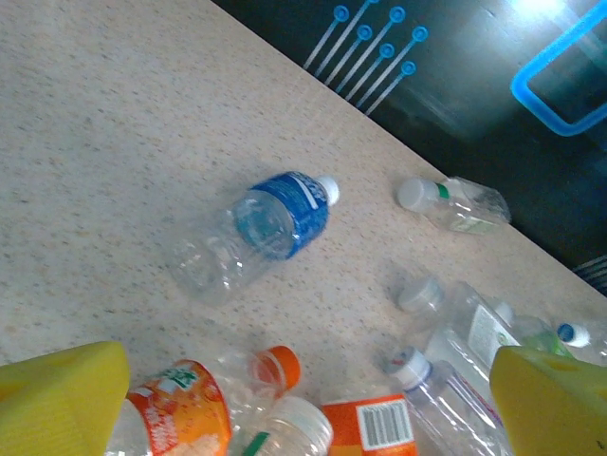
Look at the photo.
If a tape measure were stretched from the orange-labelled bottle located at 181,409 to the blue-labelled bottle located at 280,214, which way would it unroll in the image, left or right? Right.
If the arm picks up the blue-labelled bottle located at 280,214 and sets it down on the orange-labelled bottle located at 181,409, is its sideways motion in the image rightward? No.
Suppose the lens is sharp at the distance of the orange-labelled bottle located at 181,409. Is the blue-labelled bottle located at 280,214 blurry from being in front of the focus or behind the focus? Behind the focus.
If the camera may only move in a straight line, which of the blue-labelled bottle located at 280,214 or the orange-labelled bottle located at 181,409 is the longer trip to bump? The blue-labelled bottle.
